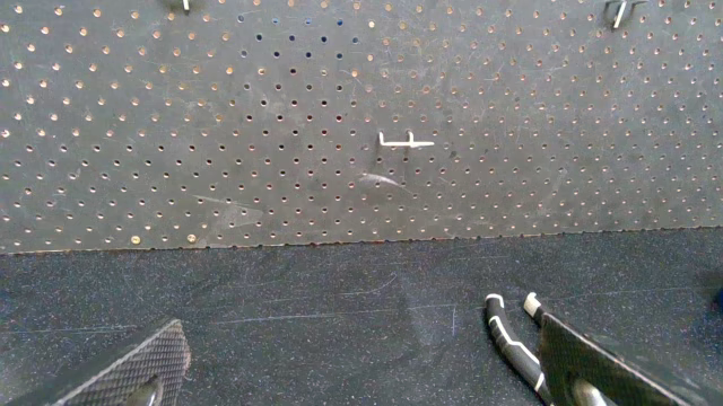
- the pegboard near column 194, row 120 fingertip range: 27.5 centimeters
